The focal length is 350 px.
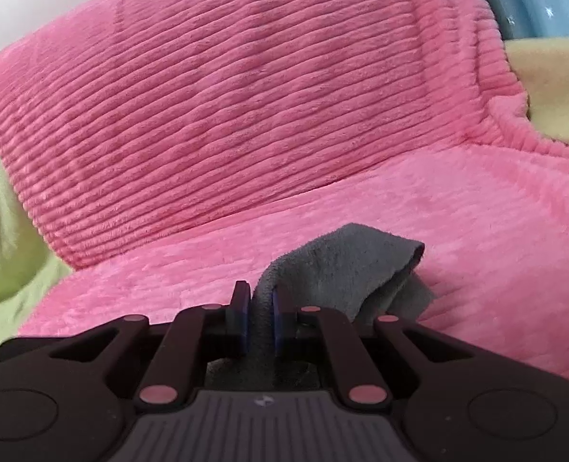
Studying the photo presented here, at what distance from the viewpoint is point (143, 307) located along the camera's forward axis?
0.376 metres

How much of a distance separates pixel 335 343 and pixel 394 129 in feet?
1.529

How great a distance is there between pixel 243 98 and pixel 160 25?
0.161m

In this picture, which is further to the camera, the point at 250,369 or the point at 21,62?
the point at 21,62

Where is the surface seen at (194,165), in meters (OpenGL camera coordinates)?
(-0.124, 0.090, -0.478)

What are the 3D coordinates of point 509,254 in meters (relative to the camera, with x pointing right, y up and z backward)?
(0.182, -0.022, -0.246)

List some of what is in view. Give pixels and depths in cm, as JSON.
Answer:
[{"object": "ribbed blanket", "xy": [222, 91], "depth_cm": 44.4}, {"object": "cloth", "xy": [346, 278], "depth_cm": 14.8}]

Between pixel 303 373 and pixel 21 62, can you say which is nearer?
pixel 303 373

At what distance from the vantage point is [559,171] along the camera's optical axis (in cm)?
29.0

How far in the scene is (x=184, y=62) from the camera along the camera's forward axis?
0.430 m

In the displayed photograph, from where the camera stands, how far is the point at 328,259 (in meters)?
0.151

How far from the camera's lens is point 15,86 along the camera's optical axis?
41.5cm

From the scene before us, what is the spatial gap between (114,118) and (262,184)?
0.763ft

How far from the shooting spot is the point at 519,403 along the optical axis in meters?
0.049

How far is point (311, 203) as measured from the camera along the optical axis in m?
0.478

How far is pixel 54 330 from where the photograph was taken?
0.385 m

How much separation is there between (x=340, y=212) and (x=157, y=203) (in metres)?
0.262

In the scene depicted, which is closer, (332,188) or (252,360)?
(252,360)
